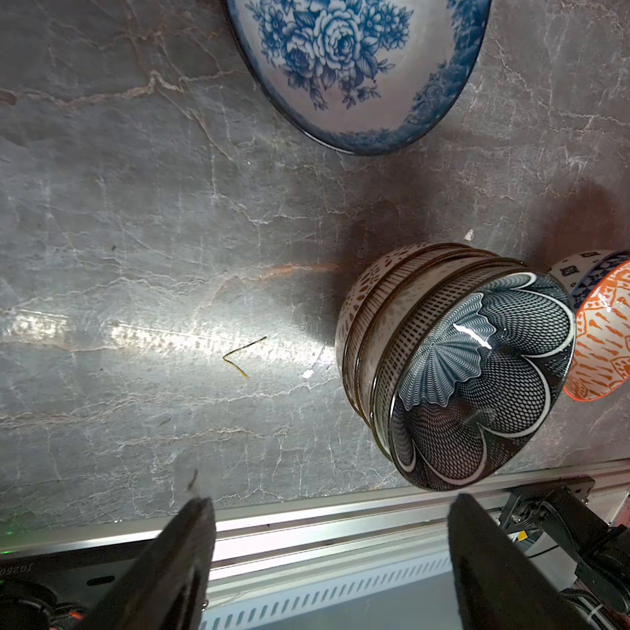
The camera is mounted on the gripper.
Q1. To reach the blue-white floral bowl at (363, 69), how far do I go left or right, up or down, forward or back?
A1. right 2 centimetres, up 11 centimetres, forward 16 centimetres

